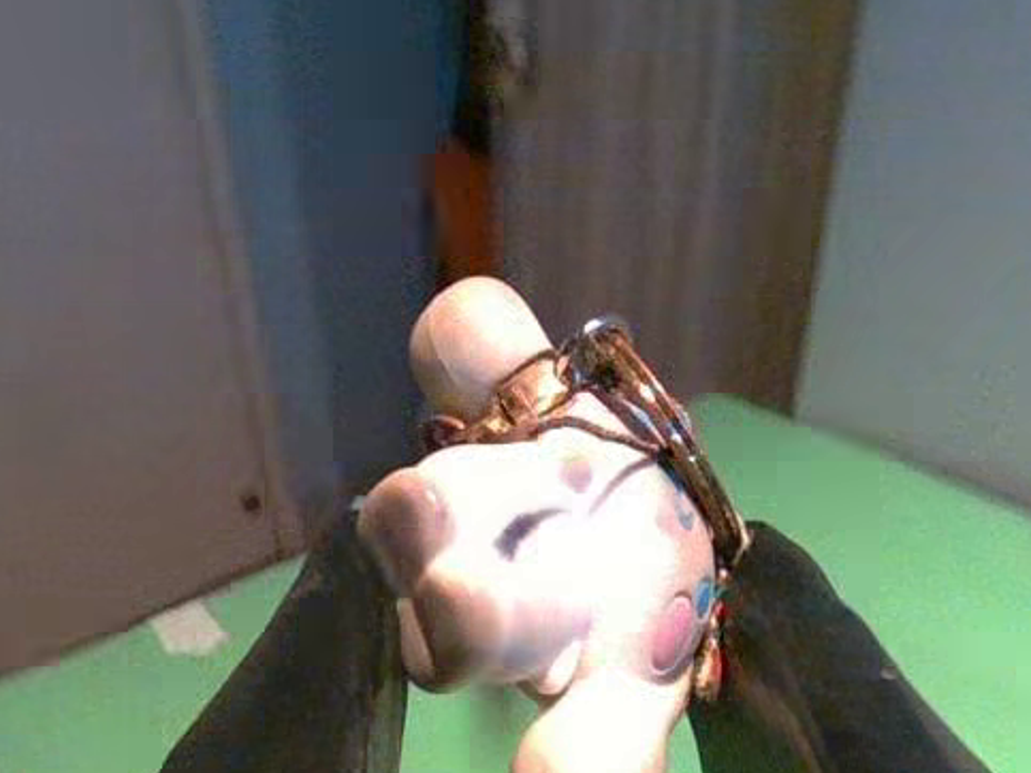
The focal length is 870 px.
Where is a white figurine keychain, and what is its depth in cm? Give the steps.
Position in the image: (558, 549)
Edges: (360, 523), (717, 623)
Span in pixels = sqrt((717 - 360)^2 + (623 - 523)^2) = 371 px
Physical span: about 3.6 cm
Distance from the camera = focal length * physical span / span in pixels = 870 * 3.6 / 371 = 8.4 cm
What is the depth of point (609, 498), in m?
0.083
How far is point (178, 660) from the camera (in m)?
0.492
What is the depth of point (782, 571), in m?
0.083
